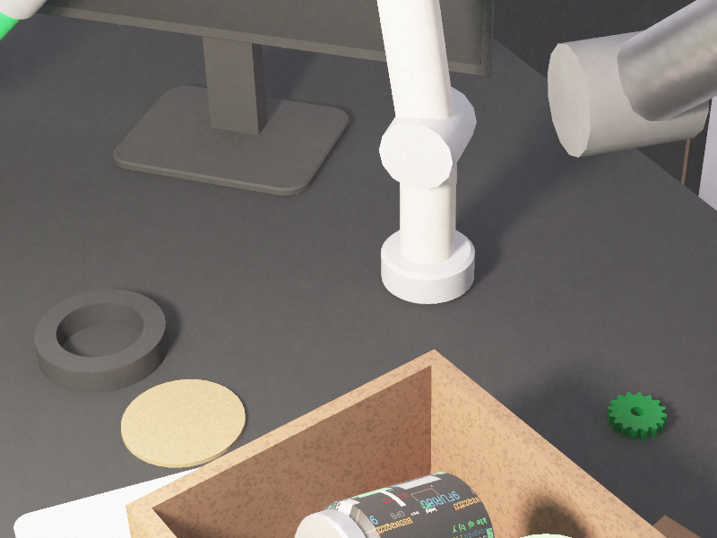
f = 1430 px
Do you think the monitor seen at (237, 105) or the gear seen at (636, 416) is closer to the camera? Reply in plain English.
Of the monitor seen at (237, 105) and the gear seen at (636, 416), the lower depth value goes to the gear.

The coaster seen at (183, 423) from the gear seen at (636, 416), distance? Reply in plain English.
The Euclidean distance from the coaster seen at (183, 423) to the gear seen at (636, 416) measures 1.2 ft.

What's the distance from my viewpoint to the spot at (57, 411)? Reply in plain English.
The range from the camera to the spot at (57, 411) is 3.9 ft.

